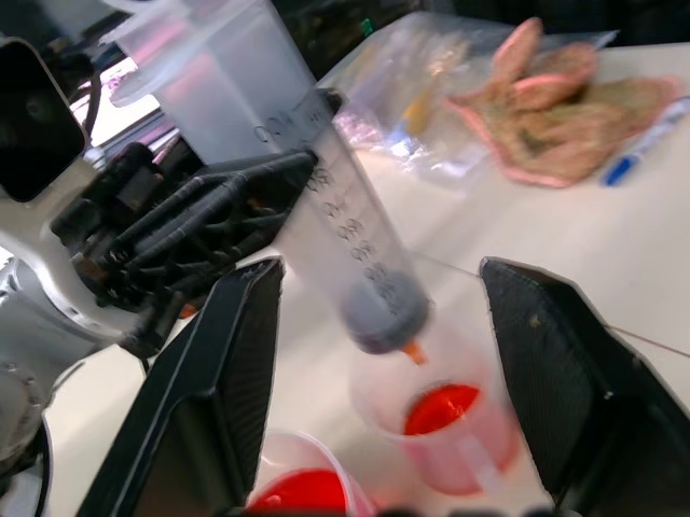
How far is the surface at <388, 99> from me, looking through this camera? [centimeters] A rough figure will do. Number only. 59
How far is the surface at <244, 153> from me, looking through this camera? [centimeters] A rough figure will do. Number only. 12
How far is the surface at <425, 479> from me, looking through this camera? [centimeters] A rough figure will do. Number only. 26
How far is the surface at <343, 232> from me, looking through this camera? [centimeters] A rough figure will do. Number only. 14
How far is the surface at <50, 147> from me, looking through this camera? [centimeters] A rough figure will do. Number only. 14
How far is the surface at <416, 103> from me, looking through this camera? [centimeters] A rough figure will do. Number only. 58
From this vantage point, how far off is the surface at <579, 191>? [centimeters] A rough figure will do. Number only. 39
